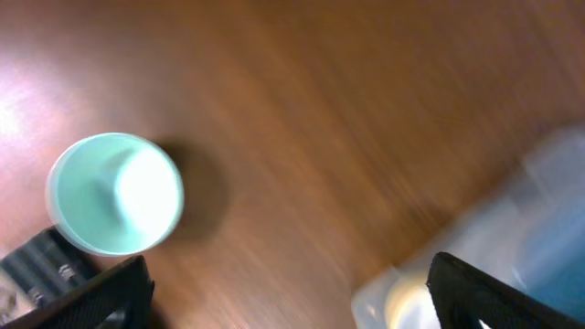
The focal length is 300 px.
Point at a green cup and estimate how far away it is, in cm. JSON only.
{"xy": [114, 184], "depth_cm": 32.6}
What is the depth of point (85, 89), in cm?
31.7
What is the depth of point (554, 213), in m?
0.369
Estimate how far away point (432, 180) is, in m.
0.357
